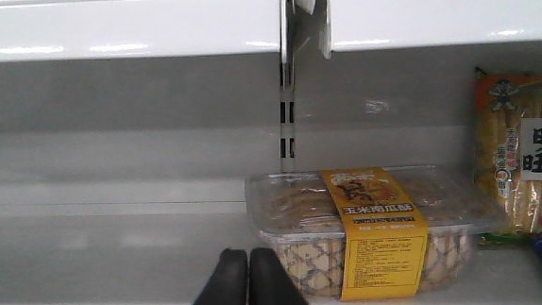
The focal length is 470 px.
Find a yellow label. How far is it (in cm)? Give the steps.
Location: (386, 228)
Endpoints: (347, 236), (426, 223)
Size in the image = √((426 − 347)² + (236 − 223)²) = 80 px
Physical size ≈ 7.2 cm
Distance from the camera = focal length × physical size ÷ size in the image = 470 × 7.2 ÷ 80 = 42.3 cm
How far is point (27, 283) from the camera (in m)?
0.519
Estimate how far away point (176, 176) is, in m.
0.642
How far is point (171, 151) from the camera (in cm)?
62.9
